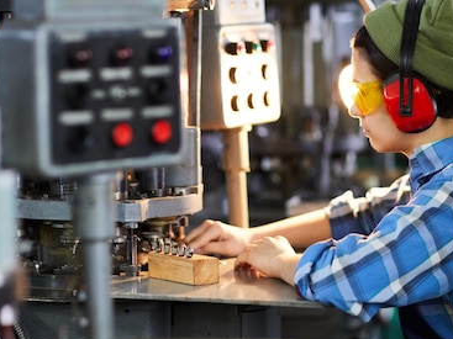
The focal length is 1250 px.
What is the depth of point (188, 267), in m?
2.17
